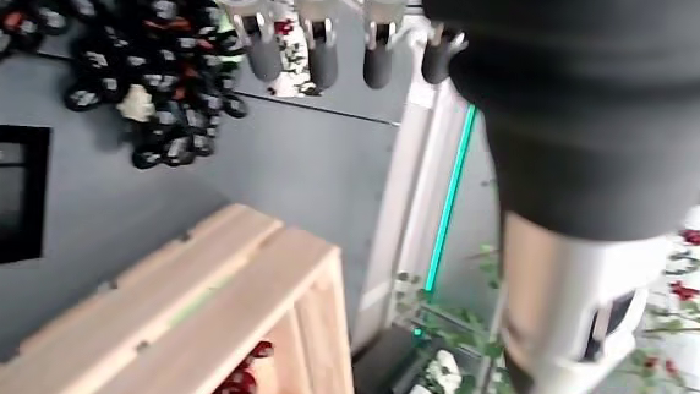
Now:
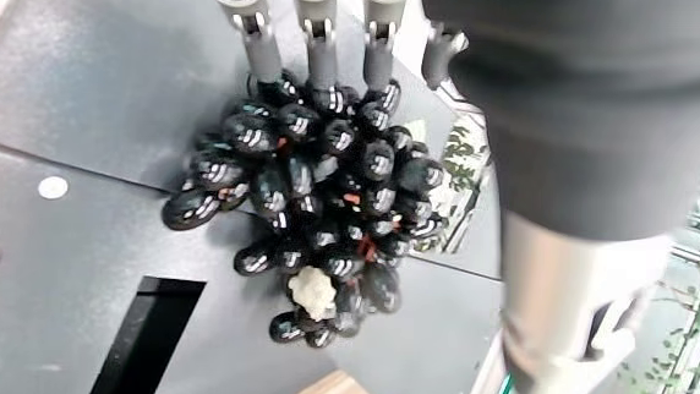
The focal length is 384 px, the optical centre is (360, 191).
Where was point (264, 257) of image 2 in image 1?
[93, 93]
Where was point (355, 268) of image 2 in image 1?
[174, 81]
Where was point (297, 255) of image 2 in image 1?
[116, 80]
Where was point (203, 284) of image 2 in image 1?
[47, 130]
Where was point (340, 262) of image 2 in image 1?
[157, 76]
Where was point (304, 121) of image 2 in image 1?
out of view
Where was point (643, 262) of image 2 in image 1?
on the gripper
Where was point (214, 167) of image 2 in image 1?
out of view
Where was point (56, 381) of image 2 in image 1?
out of view
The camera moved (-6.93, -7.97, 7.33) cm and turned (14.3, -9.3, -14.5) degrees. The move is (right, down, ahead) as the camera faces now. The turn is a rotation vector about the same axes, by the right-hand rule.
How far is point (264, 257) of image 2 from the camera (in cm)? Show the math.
In image 1: (93, 93)
Lens distortion: small
With the camera's turn undone = (93, 93) rotated by (-14.3, 9.3, 14.5) degrees = (203, 146)
Parallax in y = 146 - 257 = -111 px
Pixels from centre = 146 - 191 = -45 px
Depth = (focal length · move down - pixels from centre · move ahead) / parallax = (384 · (-7.97) - (-45) · 7.33) / (-111) = (-3060.48 - (-329.85)) / (-111) = -2730.63 / (-111) = 24.6 cm
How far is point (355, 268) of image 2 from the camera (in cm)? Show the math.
In image 1: (174, 81)
Lens distortion: small
With the camera's turn undone = (174, 81) rotated by (-14.3, 9.3, 14.5) degrees = (270, 151)
Parallax in y = 151 - 268 = -117 px
Pixels from centre = 151 - 191 = -40 px
Depth = (focal length · move down - pixels from centre · move ahead) / parallax = (384 · (-7.97) - (-40) · 7.33) / (-117) = (-3060.48 - (-293.2)) / (-117) = -2767.28 / (-117) = 23.7 cm
